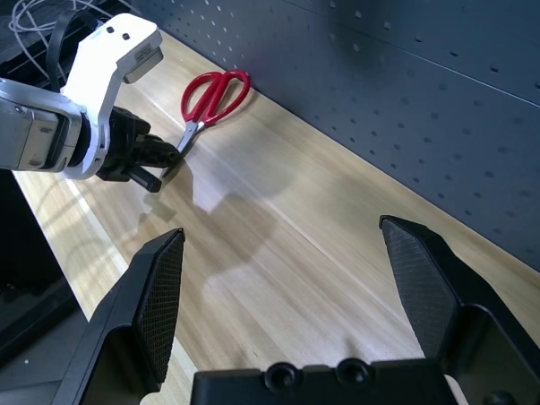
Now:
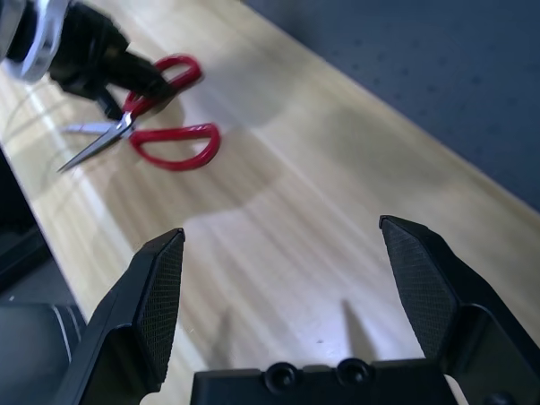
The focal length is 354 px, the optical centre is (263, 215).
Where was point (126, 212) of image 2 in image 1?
hidden
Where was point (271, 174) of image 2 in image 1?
[283, 239]
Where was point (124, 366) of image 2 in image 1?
on the gripper
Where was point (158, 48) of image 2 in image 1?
[176, 128]
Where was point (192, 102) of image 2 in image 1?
[206, 172]
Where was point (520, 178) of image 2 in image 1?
[509, 236]
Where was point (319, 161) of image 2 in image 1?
[325, 226]
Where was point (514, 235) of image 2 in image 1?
[511, 288]
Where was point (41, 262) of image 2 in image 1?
[58, 321]
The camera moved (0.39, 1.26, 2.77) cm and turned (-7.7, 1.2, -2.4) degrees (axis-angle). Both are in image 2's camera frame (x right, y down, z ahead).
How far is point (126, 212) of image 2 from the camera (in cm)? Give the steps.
Same point in image 1: hidden, so can't triangulate
Depth by eye ≈ 28.5 cm
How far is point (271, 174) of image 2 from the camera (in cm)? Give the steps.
Same point in image 1: (283, 239)
Lens distortion: small
With the camera's turn undone = (283, 239) rotated by (7.7, -1.2, 2.4) degrees = (276, 192)
Disparity in y = 192 − 174 = 18 px
Pixels from centre = 192 − 215 = -23 px
Depth = (focal length × move down − pixels from centre × move ahead) / disparity = (354 × 1.26 − (-23) × 2.77) / 18 = (446.04 − (-63.71)) / 18 = 509.75 / 18 = 28.3 cm
